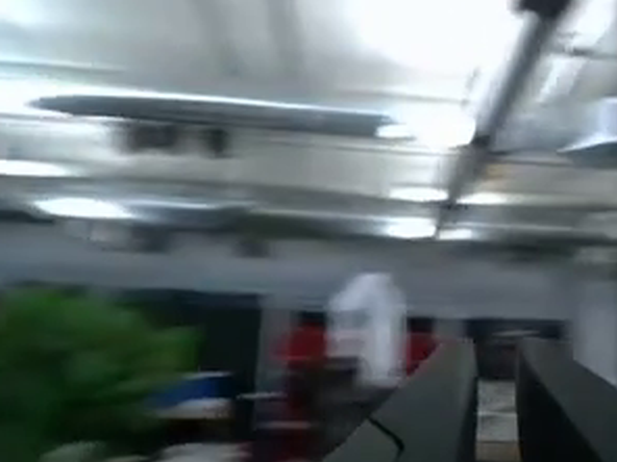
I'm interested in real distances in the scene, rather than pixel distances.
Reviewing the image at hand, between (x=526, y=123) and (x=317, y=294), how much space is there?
199.9 cm

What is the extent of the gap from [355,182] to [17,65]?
6.800 ft

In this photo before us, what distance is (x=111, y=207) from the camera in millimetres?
5075

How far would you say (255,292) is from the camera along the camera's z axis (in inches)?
195.75

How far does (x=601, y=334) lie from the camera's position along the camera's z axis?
14.852 feet

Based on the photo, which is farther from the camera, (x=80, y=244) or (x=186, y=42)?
(x=80, y=244)

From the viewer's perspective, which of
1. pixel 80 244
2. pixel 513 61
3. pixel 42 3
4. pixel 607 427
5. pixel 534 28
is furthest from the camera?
pixel 80 244

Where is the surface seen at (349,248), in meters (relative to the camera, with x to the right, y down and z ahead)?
(0.314, 0.131, 4.977)

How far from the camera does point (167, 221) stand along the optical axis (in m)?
5.170

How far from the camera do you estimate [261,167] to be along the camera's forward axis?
476.7 centimetres

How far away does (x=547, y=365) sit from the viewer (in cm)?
8.5

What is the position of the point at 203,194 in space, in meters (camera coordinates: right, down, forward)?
(-0.714, -0.255, 5.065)

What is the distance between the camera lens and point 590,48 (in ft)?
9.822

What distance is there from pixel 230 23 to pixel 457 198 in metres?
1.947

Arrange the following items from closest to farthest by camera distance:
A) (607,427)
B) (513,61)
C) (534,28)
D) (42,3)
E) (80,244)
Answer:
(607,427) < (534,28) < (513,61) < (42,3) < (80,244)

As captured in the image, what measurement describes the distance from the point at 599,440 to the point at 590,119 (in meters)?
3.777

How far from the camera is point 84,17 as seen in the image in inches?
141.81

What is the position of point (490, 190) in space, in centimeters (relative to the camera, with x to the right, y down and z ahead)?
(124.8, -28.1, 449.7)

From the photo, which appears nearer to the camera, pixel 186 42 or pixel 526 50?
pixel 526 50

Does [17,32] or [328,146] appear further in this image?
[328,146]

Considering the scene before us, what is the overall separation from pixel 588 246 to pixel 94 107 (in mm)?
3367

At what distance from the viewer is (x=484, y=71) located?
350.2 cm

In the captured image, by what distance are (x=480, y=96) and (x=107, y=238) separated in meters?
2.894
